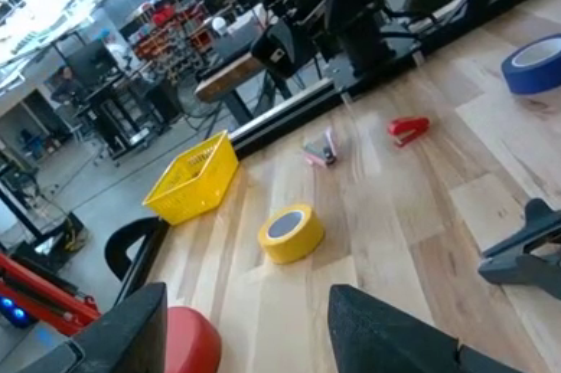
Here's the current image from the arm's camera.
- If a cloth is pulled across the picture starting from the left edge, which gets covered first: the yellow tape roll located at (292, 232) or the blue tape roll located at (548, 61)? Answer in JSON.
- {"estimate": "the yellow tape roll"}
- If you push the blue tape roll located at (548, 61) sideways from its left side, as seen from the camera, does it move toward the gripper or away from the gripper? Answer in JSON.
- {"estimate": "away from the gripper"}
